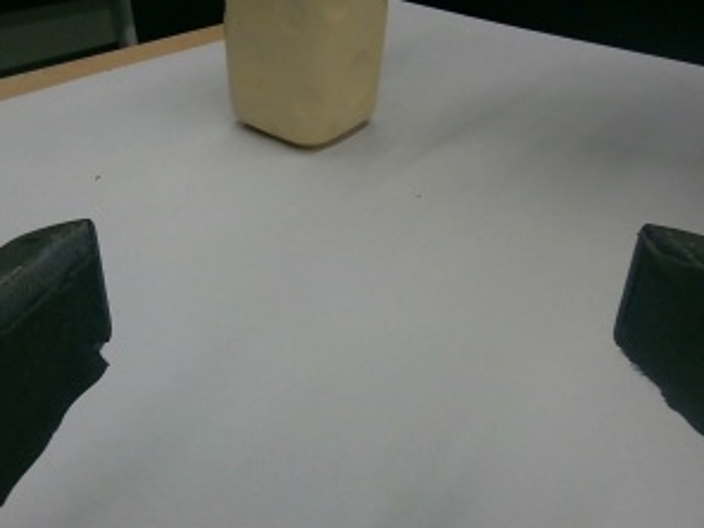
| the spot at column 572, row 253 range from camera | 11 inches |
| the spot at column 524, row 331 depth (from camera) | 9 inches |
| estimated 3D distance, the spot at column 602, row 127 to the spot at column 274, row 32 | 10 inches |
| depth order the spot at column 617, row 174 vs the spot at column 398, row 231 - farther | the spot at column 617, row 174 |
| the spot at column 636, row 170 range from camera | 14 inches |
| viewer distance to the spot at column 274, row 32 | 11 inches |
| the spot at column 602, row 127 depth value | 16 inches |
